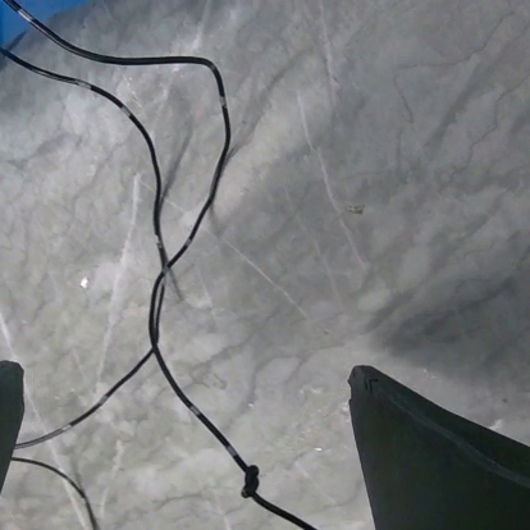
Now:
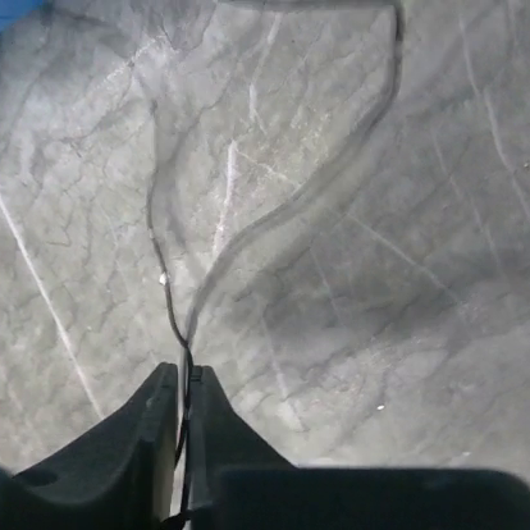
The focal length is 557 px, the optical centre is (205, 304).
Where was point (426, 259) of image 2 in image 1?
[281, 279]
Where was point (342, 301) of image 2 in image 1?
[219, 311]
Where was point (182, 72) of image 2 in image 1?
[100, 115]
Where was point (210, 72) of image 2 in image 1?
[121, 117]
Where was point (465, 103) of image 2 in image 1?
[304, 157]
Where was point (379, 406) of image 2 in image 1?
[250, 404]
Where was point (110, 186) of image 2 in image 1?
[45, 202]
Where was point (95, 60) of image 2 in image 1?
[36, 100]
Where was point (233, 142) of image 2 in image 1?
[137, 174]
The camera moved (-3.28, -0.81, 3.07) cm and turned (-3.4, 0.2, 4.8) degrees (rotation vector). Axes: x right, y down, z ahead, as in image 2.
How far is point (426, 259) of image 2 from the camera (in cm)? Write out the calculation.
Match in image 1: (281, 279)
Lens distortion: small
Corrected for the turn = (281, 279) rotated by (3.4, -0.2, -4.8) degrees = (276, 240)
Disparity in x = 276 - 426 = -150 px
Pixels from centre = 276 - 205 = 71 px
Depth = (focal length × move right - pixels from centre × move ahead) / disparity = (557 × (-3.28) - 71 × 3.07) / (-150) = (-1826.96 - 217.97) / (-150) = -2044.93 / (-150) = 13.6 cm
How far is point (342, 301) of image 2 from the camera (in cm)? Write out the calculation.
Match in image 1: (219, 311)
Lens distortion: small
Corrected for the turn = (219, 311) rotated by (3.4, -0.2, -4.8) degrees = (216, 277)
Disparity in x = 216 - 342 = -126 px
Pixels from centre = 216 - 205 = 11 px
Depth = (focal length × move right - pixels from centre × move ahead) / disparity = (557 × (-3.28) - 11 × 3.07) / (-126) = (-1826.96 - 33.77) / (-126) = -1860.73 / (-126) = 14.8 cm
